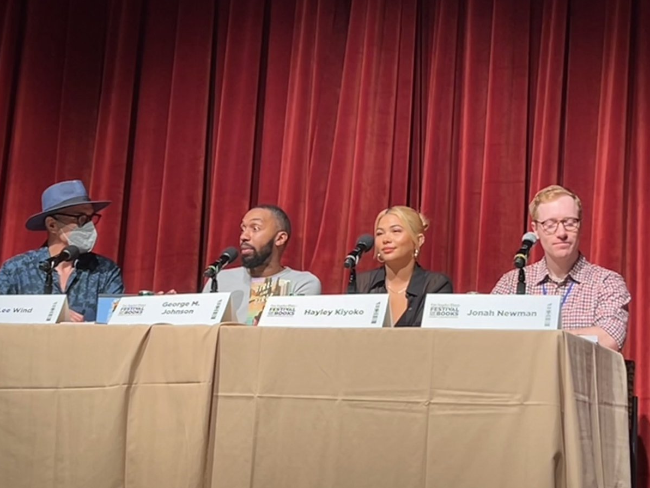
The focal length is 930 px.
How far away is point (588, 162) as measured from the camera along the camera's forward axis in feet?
12.9

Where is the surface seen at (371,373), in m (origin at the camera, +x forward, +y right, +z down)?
(2.30, 0.11, 0.32)

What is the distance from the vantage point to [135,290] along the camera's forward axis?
4.68 meters

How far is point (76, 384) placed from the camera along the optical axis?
2.57m

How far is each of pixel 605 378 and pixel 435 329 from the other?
0.52 meters

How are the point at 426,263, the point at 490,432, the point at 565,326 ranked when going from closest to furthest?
the point at 490,432 < the point at 565,326 < the point at 426,263

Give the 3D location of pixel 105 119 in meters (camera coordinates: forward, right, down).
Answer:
(4.95, -1.16, -0.66)

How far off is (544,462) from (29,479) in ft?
4.56

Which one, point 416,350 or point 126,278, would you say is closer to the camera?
point 416,350

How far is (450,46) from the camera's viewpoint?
423 cm

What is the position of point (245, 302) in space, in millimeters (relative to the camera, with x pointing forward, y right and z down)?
(3823, -325, 238)

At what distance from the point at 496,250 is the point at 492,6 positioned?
1.11 meters

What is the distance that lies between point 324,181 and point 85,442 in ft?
6.95

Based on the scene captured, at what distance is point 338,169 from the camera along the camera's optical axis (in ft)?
14.0

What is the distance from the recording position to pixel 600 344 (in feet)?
8.52

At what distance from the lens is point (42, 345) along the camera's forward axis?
8.67 ft

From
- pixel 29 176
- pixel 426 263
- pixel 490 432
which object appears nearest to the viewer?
pixel 490 432

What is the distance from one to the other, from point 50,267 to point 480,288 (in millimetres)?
1756

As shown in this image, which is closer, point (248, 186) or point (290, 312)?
point (290, 312)

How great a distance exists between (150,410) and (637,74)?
101 inches

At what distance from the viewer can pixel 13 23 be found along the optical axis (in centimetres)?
492

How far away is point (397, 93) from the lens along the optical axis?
428cm

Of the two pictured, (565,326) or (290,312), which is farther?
(565,326)
